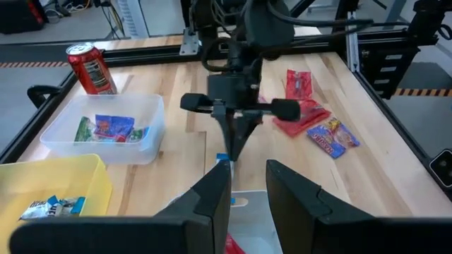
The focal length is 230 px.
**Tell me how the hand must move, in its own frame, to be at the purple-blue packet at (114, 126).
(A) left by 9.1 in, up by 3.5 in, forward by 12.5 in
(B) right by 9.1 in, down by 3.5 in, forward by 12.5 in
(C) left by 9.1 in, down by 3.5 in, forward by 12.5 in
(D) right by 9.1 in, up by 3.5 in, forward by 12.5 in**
C

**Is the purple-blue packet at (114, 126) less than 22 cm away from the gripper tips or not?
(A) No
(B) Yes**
A

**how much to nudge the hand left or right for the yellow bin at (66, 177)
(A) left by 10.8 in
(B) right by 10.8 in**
A

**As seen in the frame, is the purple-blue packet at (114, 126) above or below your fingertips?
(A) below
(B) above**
B

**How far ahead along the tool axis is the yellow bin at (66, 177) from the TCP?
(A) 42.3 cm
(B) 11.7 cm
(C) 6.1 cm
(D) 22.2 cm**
D

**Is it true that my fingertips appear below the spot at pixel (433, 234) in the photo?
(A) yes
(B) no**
B

